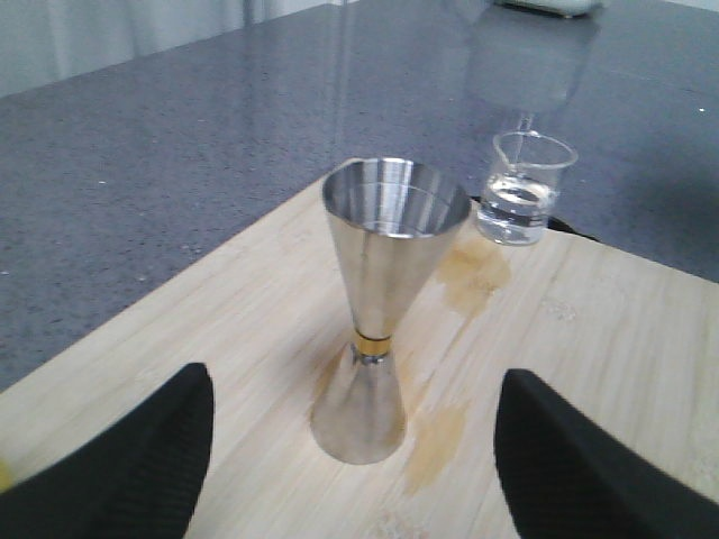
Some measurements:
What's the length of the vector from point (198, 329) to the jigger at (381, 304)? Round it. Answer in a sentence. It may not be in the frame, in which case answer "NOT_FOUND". The actual distance between point (198, 329) and the jigger at (381, 304) is close to 13 centimeters.
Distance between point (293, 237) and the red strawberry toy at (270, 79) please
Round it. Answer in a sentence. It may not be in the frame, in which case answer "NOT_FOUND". NOT_FOUND
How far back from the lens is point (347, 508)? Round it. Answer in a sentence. The camera sees point (347, 508) at a depth of 21 centimeters.
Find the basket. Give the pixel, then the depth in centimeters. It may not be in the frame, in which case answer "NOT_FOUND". NOT_FOUND
